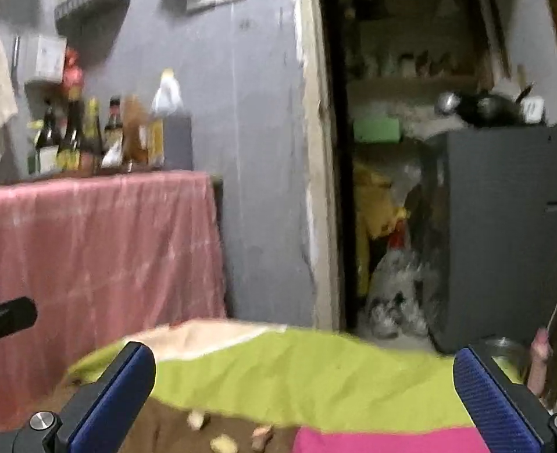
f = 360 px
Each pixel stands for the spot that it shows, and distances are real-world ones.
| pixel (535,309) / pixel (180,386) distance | 118 cm |
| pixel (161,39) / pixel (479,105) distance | 112 cm |
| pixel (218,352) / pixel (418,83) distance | 192 cm |
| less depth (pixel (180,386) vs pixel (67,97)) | Pixel (180,386) |
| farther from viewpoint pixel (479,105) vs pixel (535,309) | Pixel (479,105) |
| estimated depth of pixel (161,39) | 86 cm |
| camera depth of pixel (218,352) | 43 cm |
